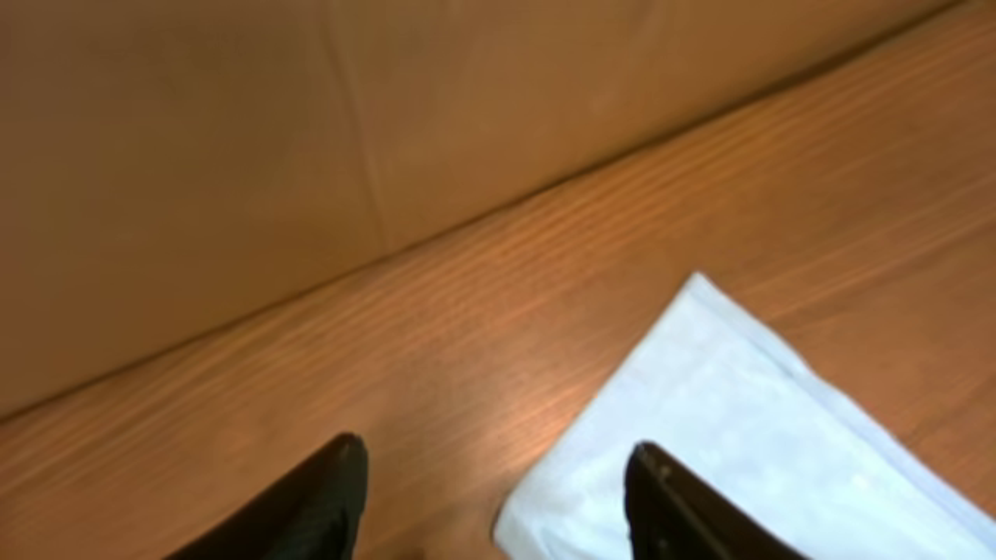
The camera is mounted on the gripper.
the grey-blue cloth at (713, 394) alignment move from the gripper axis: 5.5 in to the right / 5.4 in down
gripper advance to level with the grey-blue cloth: 7.6 in
